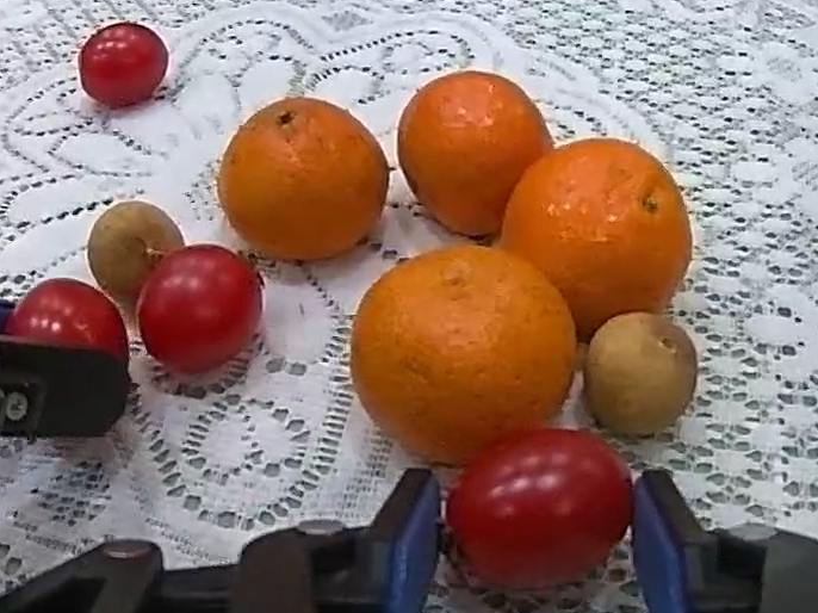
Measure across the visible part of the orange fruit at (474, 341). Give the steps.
Real span: about 4.6 cm
Opposite edges: (359, 398), (561, 299)
Span in the image = sqrt((561 - 359)^2 + (398 - 299)^2) = 225 px
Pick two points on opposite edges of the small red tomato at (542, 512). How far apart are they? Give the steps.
Real span: about 2.9 cm
Opposite edges: (517, 437), (566, 584)
Span in the image = sqrt((566 - 517)^2 + (584 - 437)^2) = 155 px
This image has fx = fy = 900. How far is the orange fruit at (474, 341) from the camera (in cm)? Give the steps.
Depth = focal length * real span / span in the image = 900 * 4.6 / 225 = 18.4 cm
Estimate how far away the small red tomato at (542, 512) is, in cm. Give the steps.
Depth = focal length * real span / span in the image = 900 * 2.9 / 155 = 16.8 cm
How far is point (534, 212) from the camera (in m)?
0.204
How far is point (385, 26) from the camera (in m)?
0.343
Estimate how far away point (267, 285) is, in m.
0.229
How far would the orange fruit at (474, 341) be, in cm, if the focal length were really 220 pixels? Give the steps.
Depth = focal length * real span / span in the image = 220 * 4.6 / 225 = 4.5 cm
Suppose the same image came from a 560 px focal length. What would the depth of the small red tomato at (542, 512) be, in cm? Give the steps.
Depth = focal length * real span / span in the image = 560 * 2.9 / 155 = 10.5 cm
